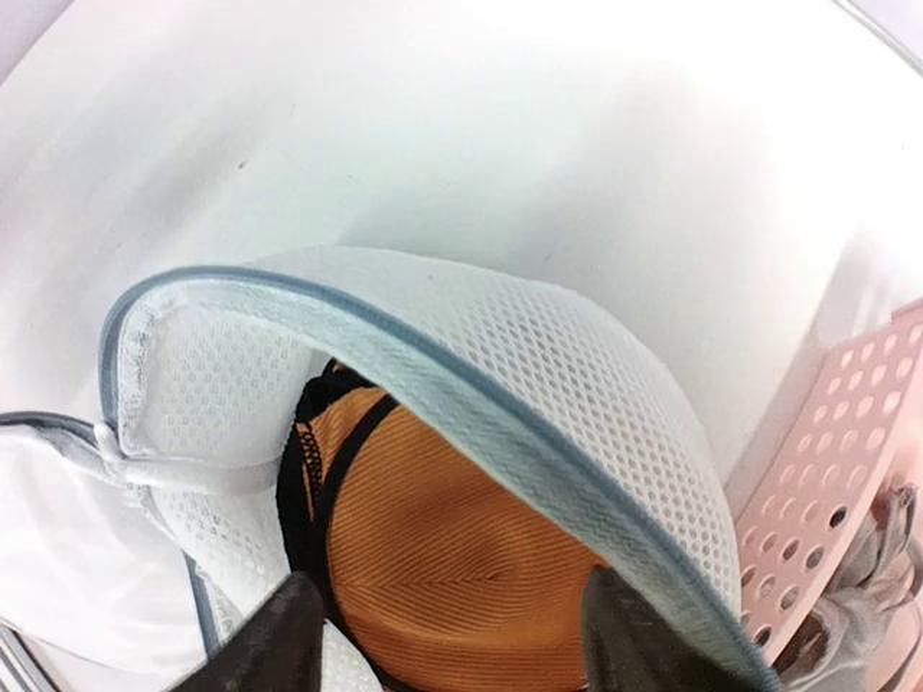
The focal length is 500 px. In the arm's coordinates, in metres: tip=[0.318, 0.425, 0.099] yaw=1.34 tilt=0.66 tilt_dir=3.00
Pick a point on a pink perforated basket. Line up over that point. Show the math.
Pink perforated basket: pixel (851, 446)
Where the gripper would land: (469, 540)
Gap right in the image ≈ 0.136 m
Gap up in the image ≈ 0.022 m
Image right, in the arm's axes = (cos(yaw), sin(yaw)) = (cos(1.34), sin(1.34)) = (0.229, 0.973)
Image up, in the arm's axes = (-sin(yaw), cos(yaw)) = (-0.973, 0.229)
Move = gap right · image right + gap up · image up = 0.136 · (0.229, 0.973) + 0.022 · (-0.973, 0.229) = (0.010, 0.137) m
Goal = tip + move = (0.318, 0.425) + (0.010, 0.137) = (0.328, 0.562) m
Distance to move = √(0.010² + 0.137²) = 0.137 m
Lined up before the move (within 0.02 m)? 0.137 ≥ 0.02, so no
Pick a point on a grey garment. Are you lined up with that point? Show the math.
Grey garment: pixel (825, 659)
Where the gripper would land: (469, 540)
Gap right in the image ≈ 0.132 m
Gap up in the image ≈ -0.058 m
Image right, in the arm's axes = (cos(yaw), sin(yaw)) = (cos(1.34), sin(1.34)) = (0.229, 0.973)
Image up, in the arm's axes = (-sin(yaw), cos(yaw)) = (-0.973, 0.229)
Move = gap right · image right + gap up · image up = 0.132 · (0.229, 0.973) + (-0.058) · (-0.973, 0.229) = (0.087, 0.115) m
Goal = tip + move = (0.318, 0.425) + (0.087, 0.115) = (0.405, 0.540) m
Distance to move = √(0.087² + 0.115²) = 0.144 m
Lined up (within 0.02 m)? 0.144 ≥ 0.02, so no
